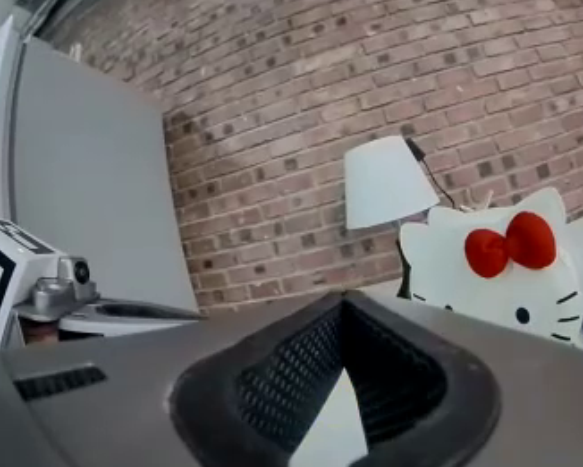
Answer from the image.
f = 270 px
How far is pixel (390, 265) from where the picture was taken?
Roughly 76.0 cm
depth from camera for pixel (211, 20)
Roughly 83.4 cm
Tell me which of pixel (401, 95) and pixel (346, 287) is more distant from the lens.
Pixel (346, 287)
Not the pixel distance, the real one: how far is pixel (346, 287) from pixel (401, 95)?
Roughly 59.7 cm
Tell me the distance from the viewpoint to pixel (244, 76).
Roughly 82.0 cm
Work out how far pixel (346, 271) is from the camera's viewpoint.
Roughly 80.6 cm
